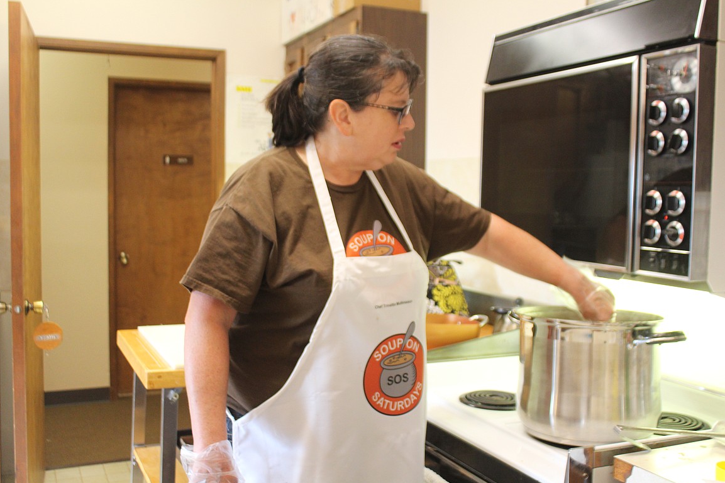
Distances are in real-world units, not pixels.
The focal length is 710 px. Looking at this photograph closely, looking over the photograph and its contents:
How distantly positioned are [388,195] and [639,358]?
1.83 ft

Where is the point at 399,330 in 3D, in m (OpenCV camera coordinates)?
(0.07, 0.17, 1.34)

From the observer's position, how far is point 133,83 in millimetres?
4548

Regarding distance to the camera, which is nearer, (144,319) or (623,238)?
(623,238)

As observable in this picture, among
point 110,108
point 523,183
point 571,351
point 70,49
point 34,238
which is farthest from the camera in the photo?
point 110,108

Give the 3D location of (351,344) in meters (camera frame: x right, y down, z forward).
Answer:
(-0.02, 0.19, 1.28)

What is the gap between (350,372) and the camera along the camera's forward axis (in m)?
1.29

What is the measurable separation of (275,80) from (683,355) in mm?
2767

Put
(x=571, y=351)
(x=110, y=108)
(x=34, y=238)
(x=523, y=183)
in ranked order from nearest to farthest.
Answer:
(x=571, y=351) → (x=523, y=183) → (x=34, y=238) → (x=110, y=108)

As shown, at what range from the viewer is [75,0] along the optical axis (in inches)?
133

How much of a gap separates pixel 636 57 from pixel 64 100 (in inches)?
155

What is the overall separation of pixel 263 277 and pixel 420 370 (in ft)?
1.21

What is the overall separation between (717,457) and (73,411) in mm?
4094

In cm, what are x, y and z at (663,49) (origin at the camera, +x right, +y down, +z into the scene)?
(52, -33, 123)

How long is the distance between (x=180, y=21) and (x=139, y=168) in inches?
53.0

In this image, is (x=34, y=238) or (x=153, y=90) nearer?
(x=34, y=238)

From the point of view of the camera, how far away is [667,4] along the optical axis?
1.22 meters

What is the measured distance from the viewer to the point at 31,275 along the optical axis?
2.65 meters

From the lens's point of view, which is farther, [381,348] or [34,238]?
[34,238]

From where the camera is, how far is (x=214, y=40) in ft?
12.0

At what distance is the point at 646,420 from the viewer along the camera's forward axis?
1.24 meters

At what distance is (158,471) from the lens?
1944mm

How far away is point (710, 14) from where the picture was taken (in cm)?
117
